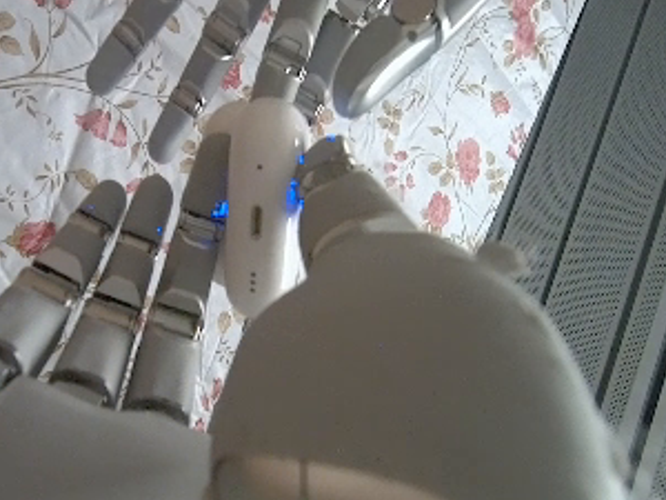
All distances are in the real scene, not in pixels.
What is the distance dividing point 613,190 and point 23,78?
1.523 m

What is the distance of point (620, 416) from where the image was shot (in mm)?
1293

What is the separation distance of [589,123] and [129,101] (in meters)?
1.545

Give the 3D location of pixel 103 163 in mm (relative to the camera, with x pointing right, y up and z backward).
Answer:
(-238, 85, -480)

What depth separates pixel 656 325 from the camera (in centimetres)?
134.1

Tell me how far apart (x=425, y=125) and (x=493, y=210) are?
0.628 ft

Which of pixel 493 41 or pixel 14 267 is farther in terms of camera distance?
pixel 493 41

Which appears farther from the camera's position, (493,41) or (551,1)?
(551,1)

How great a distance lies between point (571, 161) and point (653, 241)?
1.139 feet

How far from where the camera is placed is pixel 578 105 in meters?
1.780

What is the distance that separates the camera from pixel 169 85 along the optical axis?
0.522 metres

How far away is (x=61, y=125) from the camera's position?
45.0cm

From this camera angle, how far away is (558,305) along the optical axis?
1.505 meters

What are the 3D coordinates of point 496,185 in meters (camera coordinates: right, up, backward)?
(0.238, 0.089, -0.878)

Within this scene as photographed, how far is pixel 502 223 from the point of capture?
1.730 meters

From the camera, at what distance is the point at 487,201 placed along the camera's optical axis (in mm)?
869

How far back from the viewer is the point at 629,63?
1.741 m

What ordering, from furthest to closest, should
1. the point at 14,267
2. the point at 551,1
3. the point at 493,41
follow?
the point at 551,1 > the point at 493,41 > the point at 14,267

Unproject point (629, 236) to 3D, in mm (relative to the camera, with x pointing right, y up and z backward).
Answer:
(704, 20, -1482)

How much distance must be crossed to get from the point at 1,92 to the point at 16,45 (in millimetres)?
43

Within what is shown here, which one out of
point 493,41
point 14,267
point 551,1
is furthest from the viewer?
point 551,1

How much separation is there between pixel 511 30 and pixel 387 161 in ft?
0.982
